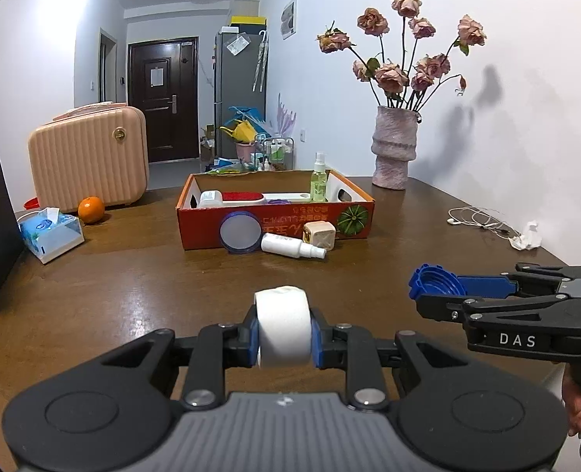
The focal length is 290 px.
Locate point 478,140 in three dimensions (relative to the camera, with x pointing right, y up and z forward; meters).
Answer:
(0.544, 0.279, 0.680)

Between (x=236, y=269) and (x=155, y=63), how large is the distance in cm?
480.9

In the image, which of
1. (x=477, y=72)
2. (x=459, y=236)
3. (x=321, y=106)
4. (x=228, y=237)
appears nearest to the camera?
(x=228, y=237)

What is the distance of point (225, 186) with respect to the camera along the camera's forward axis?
2.073ft

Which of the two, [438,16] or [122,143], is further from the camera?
[438,16]

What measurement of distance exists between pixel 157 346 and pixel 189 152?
16.394ft

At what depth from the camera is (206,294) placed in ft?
1.151

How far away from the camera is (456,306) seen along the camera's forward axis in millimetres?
163

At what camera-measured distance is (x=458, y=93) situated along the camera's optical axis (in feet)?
2.026

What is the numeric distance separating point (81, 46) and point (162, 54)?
6.915ft

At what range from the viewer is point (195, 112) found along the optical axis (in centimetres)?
429.9

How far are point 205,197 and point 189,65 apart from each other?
459.2 cm

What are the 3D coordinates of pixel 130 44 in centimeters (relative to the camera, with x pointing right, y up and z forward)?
(-254.8, 310.3, 336.7)

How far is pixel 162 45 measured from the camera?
3.577m

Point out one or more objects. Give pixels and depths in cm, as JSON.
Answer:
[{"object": "cream cube", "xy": [320, 233], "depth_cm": 44.3}, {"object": "white spray bottle", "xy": [290, 247], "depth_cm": 42.8}, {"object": "round blue-rimmed lid", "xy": [240, 231], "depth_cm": 43.1}, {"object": "wooden table", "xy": [93, 293], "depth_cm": 32.8}, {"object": "orange cardboard box", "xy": [275, 222], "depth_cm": 45.5}]

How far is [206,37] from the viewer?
3737 mm

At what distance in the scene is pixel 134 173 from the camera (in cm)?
58.6

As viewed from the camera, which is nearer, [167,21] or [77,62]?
[77,62]
